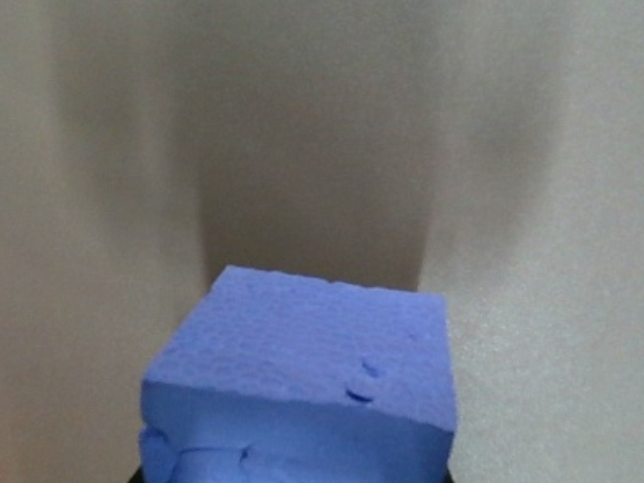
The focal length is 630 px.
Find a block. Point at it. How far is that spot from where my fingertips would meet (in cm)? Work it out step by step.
Where the fingertips would meet: at (301, 477), depth ≈ 16.4 cm
Block: at (297, 402), depth ≈ 11.5 cm
Forward = object depth - fingertip depth = 11.5 - 16.4 = -4.9 cm
Right of the fingertips ≈ 0.2 cm
Down from the fingertips ≈ -3.2 cm
Straight-line distance = √(forward² + right² + down²) = √((-4.9)² + 0.2² + (-3.2)²) = 5.9 cm
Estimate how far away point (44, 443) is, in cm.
23.1
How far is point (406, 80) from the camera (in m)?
0.179
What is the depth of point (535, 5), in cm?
16.9
